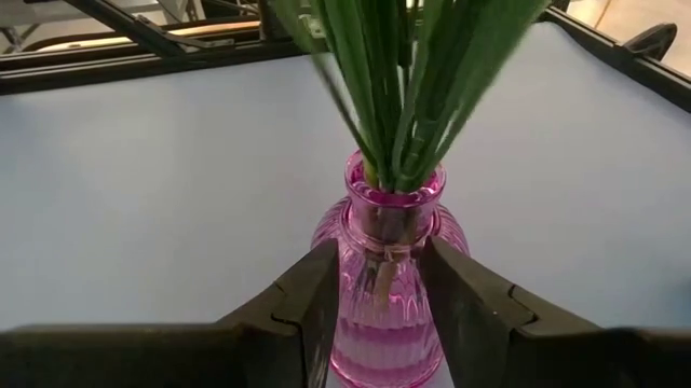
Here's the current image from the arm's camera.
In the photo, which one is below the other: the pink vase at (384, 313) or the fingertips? The pink vase at (384, 313) appears below the fingertips in the photo.
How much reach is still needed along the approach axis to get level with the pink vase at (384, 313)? Looks like 0.2 in.
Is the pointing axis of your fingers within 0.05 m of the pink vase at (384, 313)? yes
